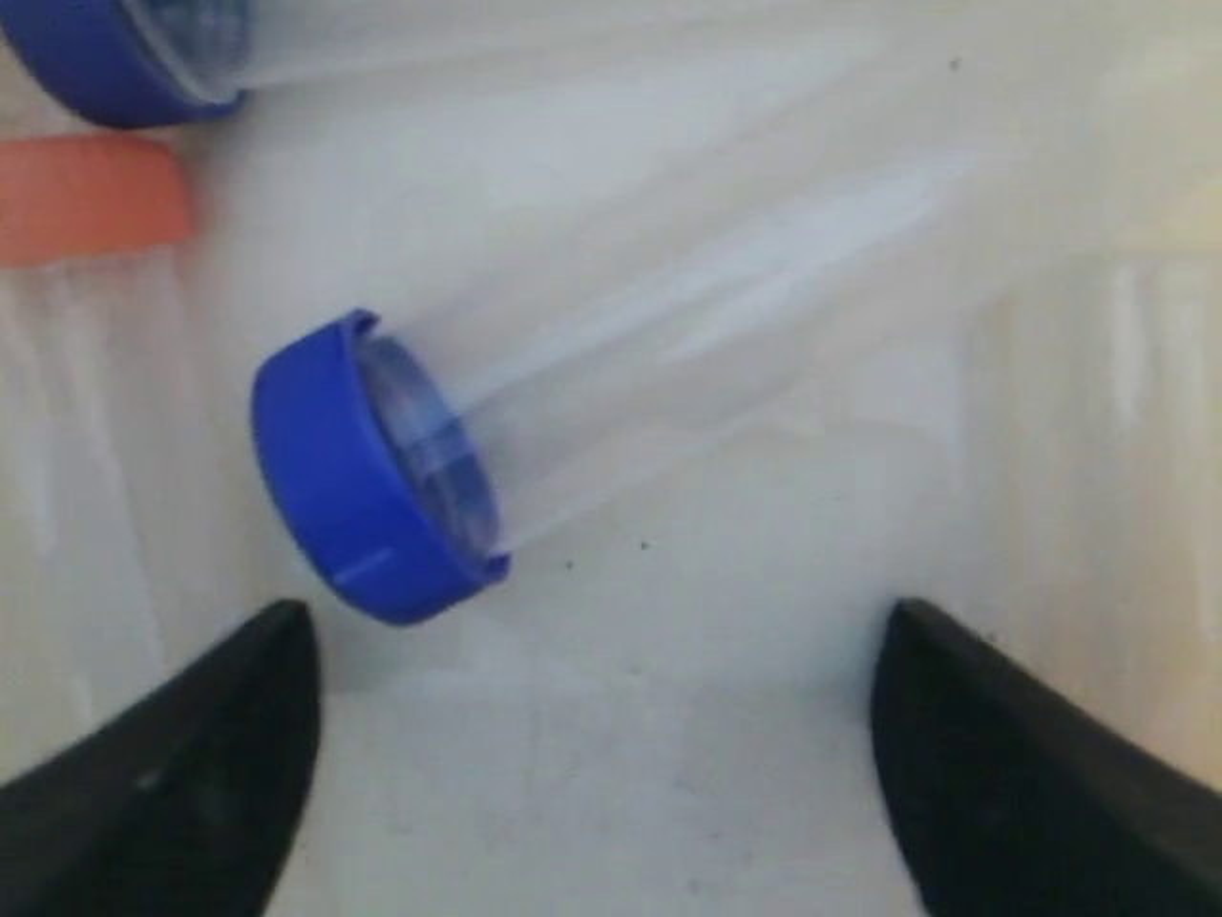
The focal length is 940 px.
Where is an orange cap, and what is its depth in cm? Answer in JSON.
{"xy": [90, 195], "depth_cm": 10.2}
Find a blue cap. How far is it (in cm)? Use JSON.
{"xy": [375, 530], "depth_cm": 9.0}
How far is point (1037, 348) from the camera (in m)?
0.114
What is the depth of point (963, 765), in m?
0.094
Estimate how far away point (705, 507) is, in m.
0.121
